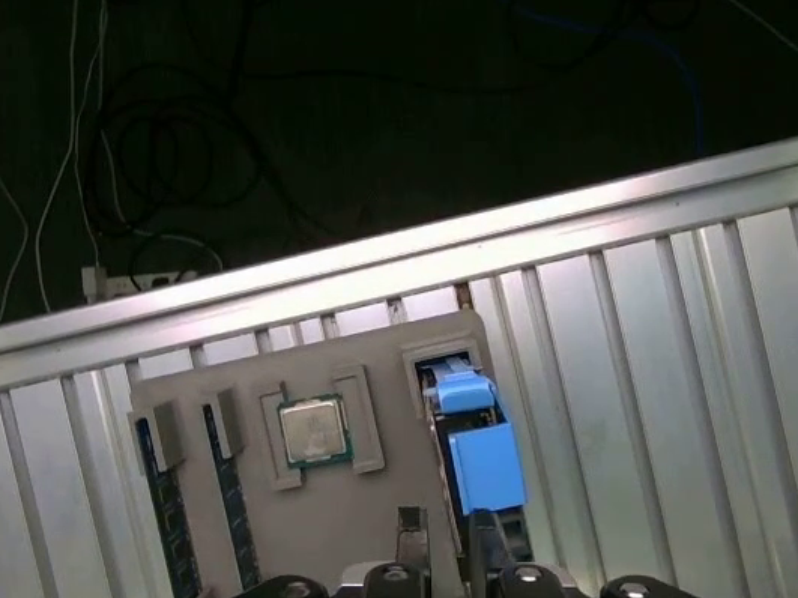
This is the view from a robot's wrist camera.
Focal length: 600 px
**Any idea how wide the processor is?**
~3.4 centimeters

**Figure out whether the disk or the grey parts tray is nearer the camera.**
the disk

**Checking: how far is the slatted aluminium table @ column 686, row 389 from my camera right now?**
~34.4 centimeters

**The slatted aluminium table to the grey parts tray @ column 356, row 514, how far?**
~20.3 centimeters

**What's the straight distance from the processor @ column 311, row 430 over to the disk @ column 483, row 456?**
~15.9 centimeters

